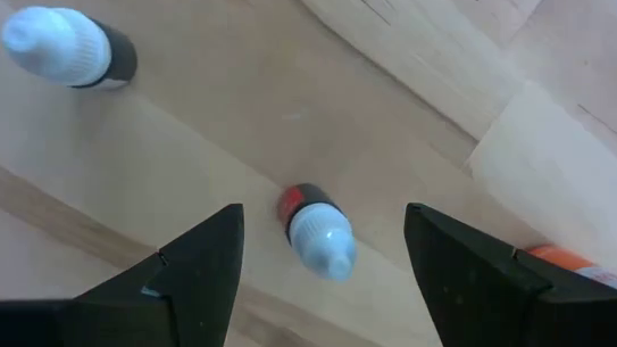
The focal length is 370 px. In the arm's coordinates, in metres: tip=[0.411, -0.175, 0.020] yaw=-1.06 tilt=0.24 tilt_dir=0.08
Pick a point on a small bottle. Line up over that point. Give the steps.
Small bottle: pixel (64, 47)
Going straight down, the gripper lands at: (334, 226)
Error right in the picture ≈ -0.063 m
Error up in the picture ≈ 0.047 m
Picture right, in the arm's axes = (cos(yaw), sin(yaw)) = (cos(-1.06), sin(-1.06)) = (0.489, -0.872)
Picture up, in the arm's axes = (-sin(yaw), cos(yaw)) = (0.872, 0.489)
Move = error right × picture right + error up × picture up = -0.063 × (0.489, -0.872) + 0.047 × (0.872, 0.489) = (0.010, 0.078) m
Goal = tip + move = (0.411, -0.175) + (0.010, 0.078) = (0.421, -0.097) m
Length of the move = √(0.010² + 0.078²) = 0.079 m
Already lined up (within 0.02 m)? 0.079 ≥ 0.02, so no
